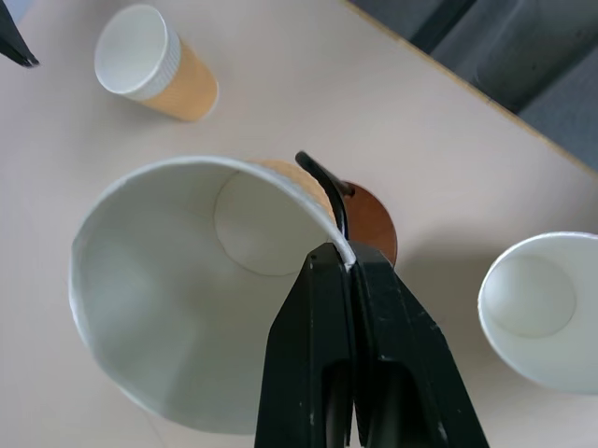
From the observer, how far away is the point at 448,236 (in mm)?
262

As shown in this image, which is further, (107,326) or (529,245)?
(529,245)

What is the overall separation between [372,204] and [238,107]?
15.3 centimetres

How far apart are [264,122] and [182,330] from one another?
9.33 inches

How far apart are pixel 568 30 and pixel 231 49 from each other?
1.116ft

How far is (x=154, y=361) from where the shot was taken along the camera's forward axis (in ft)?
0.339

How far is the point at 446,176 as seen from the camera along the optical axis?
26.7cm

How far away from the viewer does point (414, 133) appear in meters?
0.278

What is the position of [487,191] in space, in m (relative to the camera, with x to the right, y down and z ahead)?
(0.132, -0.024, 0.258)

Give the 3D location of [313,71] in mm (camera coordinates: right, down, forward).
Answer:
(12, -132, 311)

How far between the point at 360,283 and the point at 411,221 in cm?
21.2

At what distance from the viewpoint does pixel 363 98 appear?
29.5cm

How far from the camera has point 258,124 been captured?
1.058 ft

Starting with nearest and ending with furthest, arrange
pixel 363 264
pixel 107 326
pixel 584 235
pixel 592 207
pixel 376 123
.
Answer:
pixel 363 264
pixel 107 326
pixel 584 235
pixel 592 207
pixel 376 123

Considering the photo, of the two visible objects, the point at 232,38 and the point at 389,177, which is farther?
the point at 232,38

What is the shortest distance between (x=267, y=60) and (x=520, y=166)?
22.4cm

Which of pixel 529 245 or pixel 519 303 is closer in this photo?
pixel 529 245

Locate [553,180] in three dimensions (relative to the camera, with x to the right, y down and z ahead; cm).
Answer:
(17.2, -3.1, 24.6)

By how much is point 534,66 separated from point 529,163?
255 millimetres

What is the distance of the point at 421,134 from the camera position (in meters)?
0.276

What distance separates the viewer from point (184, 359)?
0.361ft

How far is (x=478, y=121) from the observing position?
26.5 cm

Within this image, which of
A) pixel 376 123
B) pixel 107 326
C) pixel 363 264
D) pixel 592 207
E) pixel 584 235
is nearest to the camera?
pixel 363 264
